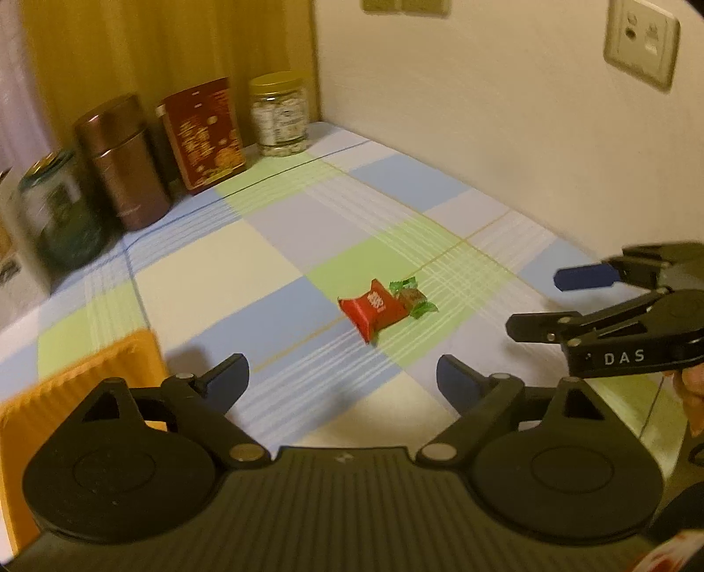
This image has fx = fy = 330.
1. Who's closer to the camera, point (528, 245) or point (344, 24)?
Point (528, 245) is closer to the camera.
2. Who's closer to the camera, point (247, 133) or point (412, 60)?
Point (412, 60) is closer to the camera.
3. What is the Euclidean distance between point (412, 60) and point (455, 117)?
My estimate is 11 centimeters.
4. How much is the distance from point (344, 24) to point (247, 133)?
~27 centimeters
5. Depth of point (59, 287) from the viewer?
35 centimeters or so.
